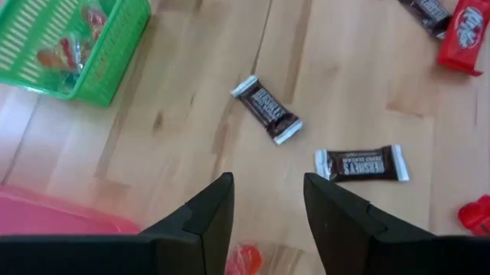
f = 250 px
fingertip move to the green basket @ (36,20): left: 9.0 inches, up: 3.4 inches, forward: 7.2 inches
